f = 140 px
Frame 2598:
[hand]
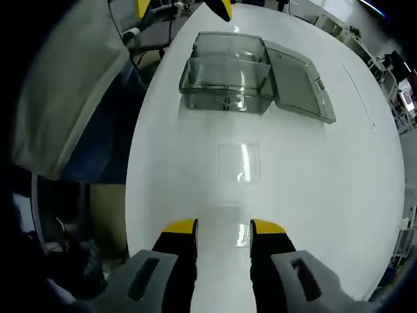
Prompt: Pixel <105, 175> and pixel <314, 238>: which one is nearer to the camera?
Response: Pixel <314, 238>

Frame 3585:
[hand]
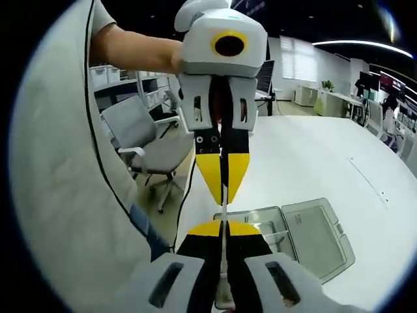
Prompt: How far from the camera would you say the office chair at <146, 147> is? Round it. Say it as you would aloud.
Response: One hundred seventeen centimetres

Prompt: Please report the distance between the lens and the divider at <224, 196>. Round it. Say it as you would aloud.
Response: Twelve centimetres

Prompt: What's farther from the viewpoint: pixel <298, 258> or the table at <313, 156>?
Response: The table at <313, 156>

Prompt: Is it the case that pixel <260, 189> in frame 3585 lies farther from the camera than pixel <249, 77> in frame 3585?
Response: Yes

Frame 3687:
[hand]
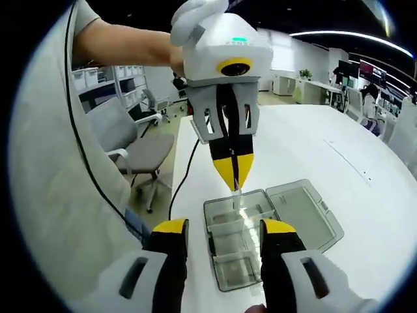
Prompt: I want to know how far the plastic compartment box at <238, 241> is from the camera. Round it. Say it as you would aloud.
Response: Twenty-one centimetres

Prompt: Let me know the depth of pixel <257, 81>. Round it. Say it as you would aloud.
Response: Thirteen centimetres

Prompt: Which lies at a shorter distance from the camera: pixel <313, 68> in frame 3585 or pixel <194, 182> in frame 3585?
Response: Pixel <194, 182> in frame 3585

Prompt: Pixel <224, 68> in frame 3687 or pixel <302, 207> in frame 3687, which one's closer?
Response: Pixel <224, 68> in frame 3687

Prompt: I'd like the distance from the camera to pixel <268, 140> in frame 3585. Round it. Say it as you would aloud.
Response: Fifty-one centimetres

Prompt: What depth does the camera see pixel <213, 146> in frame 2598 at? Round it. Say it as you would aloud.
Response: Seventeen centimetres

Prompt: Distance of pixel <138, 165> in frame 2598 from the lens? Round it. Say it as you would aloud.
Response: Seventeen centimetres

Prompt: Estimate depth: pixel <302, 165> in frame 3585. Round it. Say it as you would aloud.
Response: Thirty-six centimetres

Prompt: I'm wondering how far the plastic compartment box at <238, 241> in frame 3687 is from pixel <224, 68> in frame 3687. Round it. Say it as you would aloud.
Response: Twenty-five centimetres

